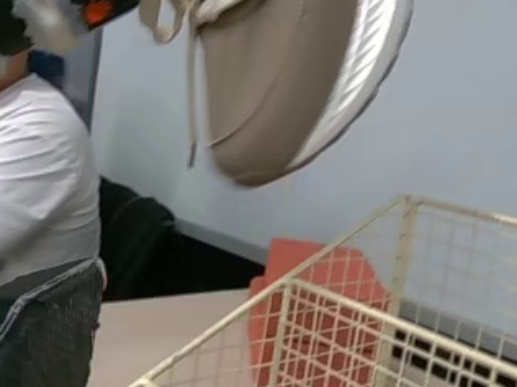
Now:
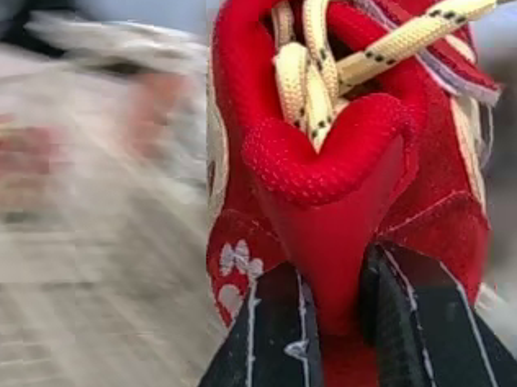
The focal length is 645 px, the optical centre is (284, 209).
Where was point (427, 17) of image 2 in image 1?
moved
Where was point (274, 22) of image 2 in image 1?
moved
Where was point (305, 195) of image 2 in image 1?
moved
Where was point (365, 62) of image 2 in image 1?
moved
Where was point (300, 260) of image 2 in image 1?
on the gripper
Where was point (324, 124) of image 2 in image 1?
moved
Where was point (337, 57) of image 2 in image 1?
moved
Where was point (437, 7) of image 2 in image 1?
moved
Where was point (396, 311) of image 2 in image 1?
on the gripper
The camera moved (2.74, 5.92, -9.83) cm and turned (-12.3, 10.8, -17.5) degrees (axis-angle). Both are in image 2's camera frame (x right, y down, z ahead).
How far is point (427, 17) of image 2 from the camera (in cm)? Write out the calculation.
Same point in image 1: it moved, so can't triangulate
Depth ≈ 10.2 cm
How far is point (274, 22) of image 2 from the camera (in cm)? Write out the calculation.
Same point in image 1: it moved, so can't triangulate
Depth ≈ 10.8 cm
